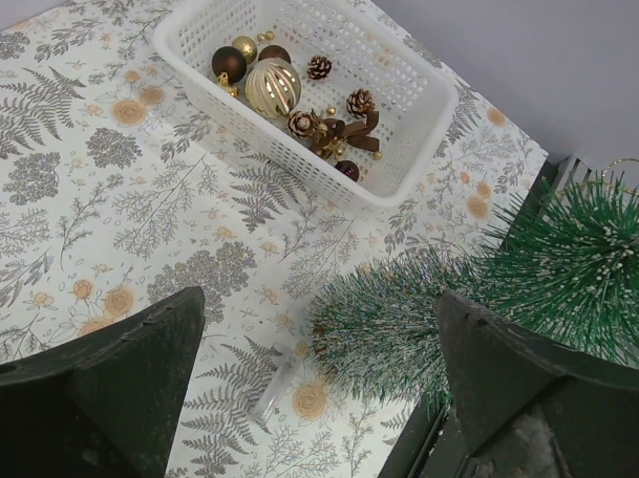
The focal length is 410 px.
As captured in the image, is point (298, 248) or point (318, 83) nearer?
point (298, 248)

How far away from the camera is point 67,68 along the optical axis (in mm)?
526

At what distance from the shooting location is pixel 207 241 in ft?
1.634

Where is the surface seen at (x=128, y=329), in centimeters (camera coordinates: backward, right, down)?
(-10.0, -4.7, 2.2)

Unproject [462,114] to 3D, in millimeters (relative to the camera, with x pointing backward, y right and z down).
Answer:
(-734, 257, -224)

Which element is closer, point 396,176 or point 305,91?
point 396,176

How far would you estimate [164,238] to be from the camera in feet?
1.585

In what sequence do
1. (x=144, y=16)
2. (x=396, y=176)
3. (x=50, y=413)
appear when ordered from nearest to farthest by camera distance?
(x=50, y=413) < (x=396, y=176) < (x=144, y=16)

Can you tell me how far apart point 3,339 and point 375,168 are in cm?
49.4

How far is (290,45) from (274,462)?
58.5 centimetres

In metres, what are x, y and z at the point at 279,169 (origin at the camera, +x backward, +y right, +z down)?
(-0.569, -0.055, -0.097)

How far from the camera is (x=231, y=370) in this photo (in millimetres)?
451

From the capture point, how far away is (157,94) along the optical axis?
1.814 ft

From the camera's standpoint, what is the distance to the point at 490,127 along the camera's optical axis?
0.746 m

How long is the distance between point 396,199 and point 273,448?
308 millimetres

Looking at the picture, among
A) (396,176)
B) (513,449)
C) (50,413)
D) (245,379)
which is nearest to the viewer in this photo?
(50,413)

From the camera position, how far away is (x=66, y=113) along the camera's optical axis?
503 millimetres

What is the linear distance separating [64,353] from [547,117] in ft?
2.840

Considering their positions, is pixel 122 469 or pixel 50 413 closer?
pixel 50 413

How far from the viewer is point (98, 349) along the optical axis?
0.087m

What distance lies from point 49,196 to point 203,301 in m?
0.410

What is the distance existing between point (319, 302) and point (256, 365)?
109mm

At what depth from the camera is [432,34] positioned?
30.37 inches
